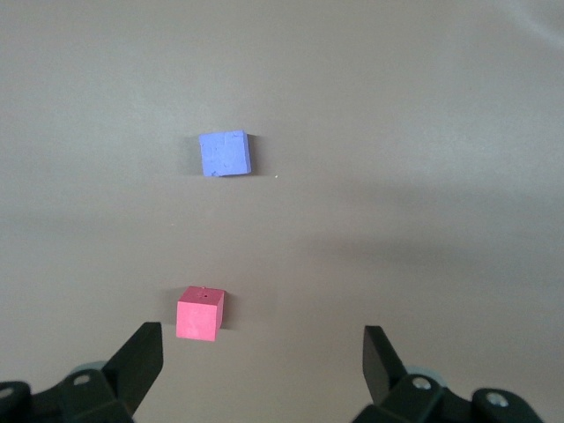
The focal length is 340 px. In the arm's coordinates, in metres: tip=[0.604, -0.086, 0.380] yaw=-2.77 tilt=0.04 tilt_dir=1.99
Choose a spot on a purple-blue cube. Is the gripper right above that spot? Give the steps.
Purple-blue cube: at (226, 156)
Going straight down, the gripper lands at: (278, 223)
Offset right in the picture ~ -0.070 m
Offset up in the picture ~ 0.104 m
Picture right, in the arm's axes = (cos(yaw), sin(yaw)) = (cos(-2.77), sin(-2.77)) = (-0.932, -0.363)
Picture up, in the arm's axes = (-sin(yaw), cos(yaw)) = (0.363, -0.932)
Move = offset right * picture right + offset up * picture up = -0.070 * (-0.932, -0.363) + 0.104 * (0.363, -0.932) = (0.103, -0.072) m
Target = tip + move = (0.604, -0.086) + (0.103, -0.072) = (0.707, -0.158) m
Length of the move = sqrt(0.103**2 + (-0.072)**2) = 0.126 m
Lined up (within 0.02 m)? 0.126 >= 0.02, so no
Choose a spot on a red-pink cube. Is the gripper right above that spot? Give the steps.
Red-pink cube: at (200, 304)
Going straight down, the gripper lands at: (278, 223)
Offset right in the picture ~ -0.118 m
Offset up in the picture ~ -0.114 m
Picture right, in the arm's axes = (cos(yaw), sin(yaw)) = (cos(-2.77), sin(-2.77)) = (-0.932, -0.363)
Picture up, in the arm's axes = (-sin(yaw), cos(yaw)) = (0.363, -0.932)
Move = offset right * picture right + offset up * picture up = -0.118 * (-0.932, -0.363) + (-0.114) * (0.363, -0.932) = (0.069, 0.149) m
Target = tip + move = (0.604, -0.086) + (0.069, 0.149) = (0.673, 0.063) m
Length of the move = sqrt(0.069**2 + 0.149**2) = 0.164 m
Lined up (within 0.02 m)? 0.164 >= 0.02, so no
